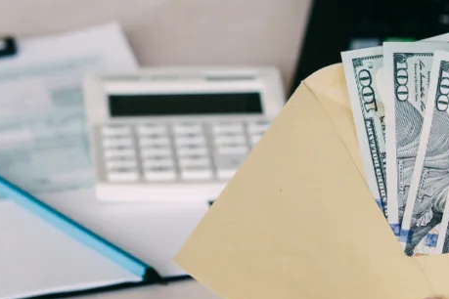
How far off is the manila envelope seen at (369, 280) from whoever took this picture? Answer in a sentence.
It's about 64.0 cm away.
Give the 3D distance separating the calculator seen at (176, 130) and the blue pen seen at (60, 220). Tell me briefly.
Estimated: 8.4 cm.
